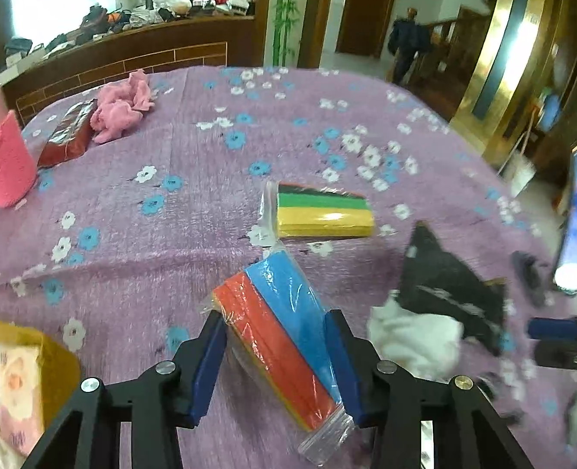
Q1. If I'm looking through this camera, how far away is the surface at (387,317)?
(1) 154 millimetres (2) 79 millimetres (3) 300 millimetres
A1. (1)

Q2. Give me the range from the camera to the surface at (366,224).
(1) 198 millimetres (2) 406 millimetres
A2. (1)

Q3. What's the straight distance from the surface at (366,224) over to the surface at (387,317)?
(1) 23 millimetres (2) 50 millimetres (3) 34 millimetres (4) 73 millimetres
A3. (4)

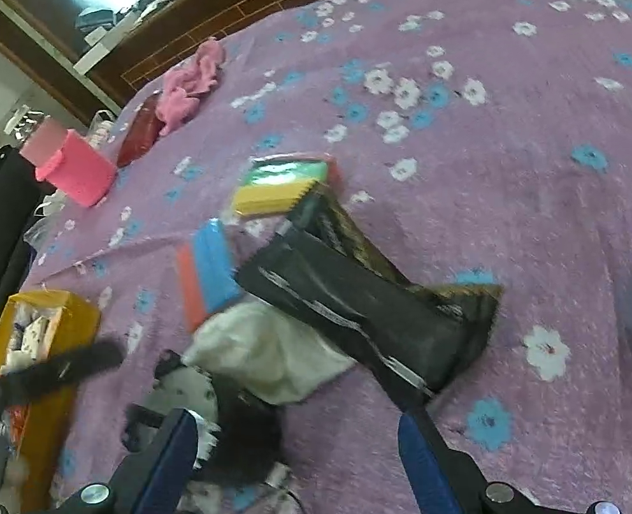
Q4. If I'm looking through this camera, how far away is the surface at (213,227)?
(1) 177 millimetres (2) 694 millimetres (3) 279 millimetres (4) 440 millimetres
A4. (3)

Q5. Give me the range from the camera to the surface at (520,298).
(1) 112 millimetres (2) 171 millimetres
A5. (2)

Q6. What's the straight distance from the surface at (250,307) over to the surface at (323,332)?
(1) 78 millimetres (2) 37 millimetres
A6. (2)

